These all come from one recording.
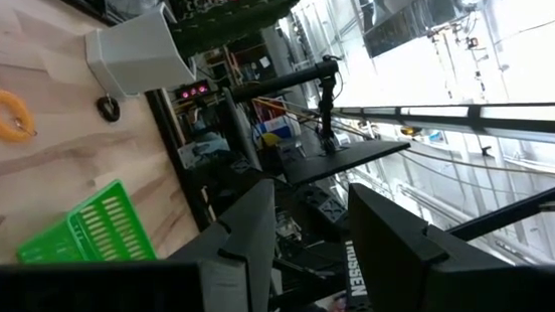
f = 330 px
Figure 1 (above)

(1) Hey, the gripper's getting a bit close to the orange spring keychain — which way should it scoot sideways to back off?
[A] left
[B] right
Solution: [B]
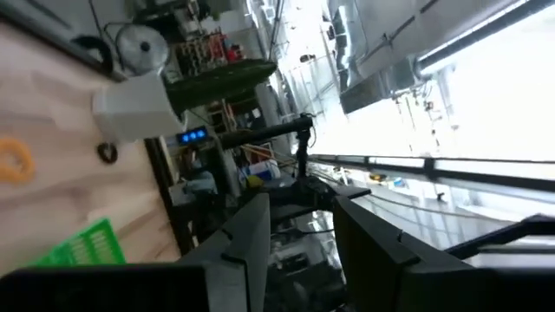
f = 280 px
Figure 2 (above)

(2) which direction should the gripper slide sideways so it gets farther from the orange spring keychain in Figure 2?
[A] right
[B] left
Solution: [A]
